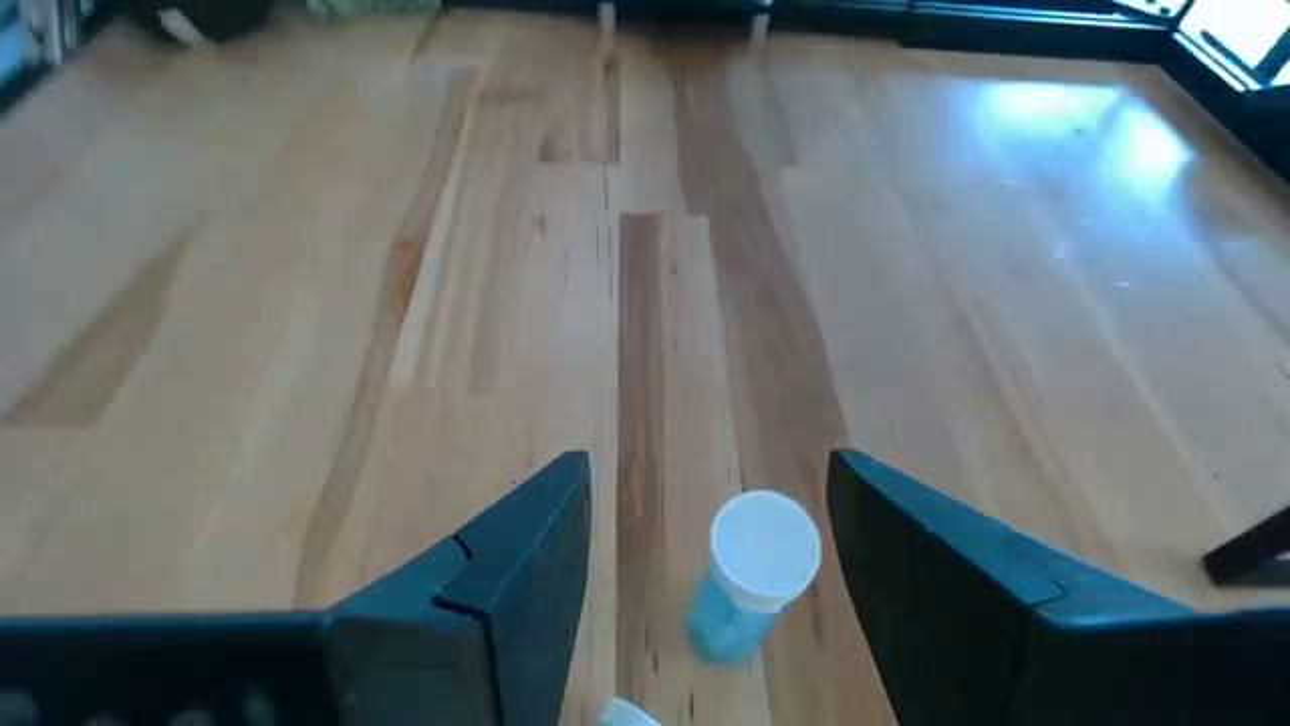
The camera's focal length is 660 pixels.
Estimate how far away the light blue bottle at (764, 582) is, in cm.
15.1
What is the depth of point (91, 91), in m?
0.349
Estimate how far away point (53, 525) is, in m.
0.201
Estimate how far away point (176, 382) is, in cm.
23.8
